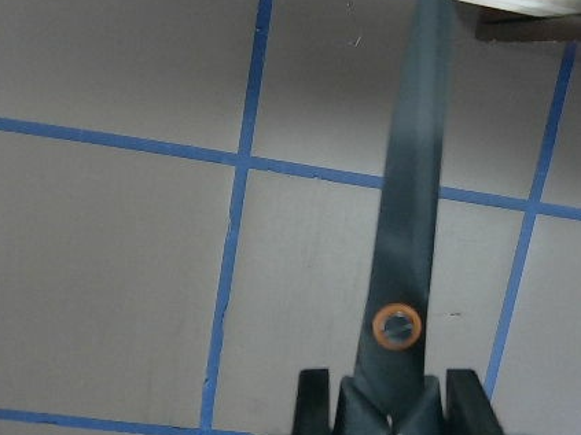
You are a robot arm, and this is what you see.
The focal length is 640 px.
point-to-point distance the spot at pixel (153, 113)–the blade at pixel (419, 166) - 14.9 in
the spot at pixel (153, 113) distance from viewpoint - 19.0 in
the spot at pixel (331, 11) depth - 18.3 in
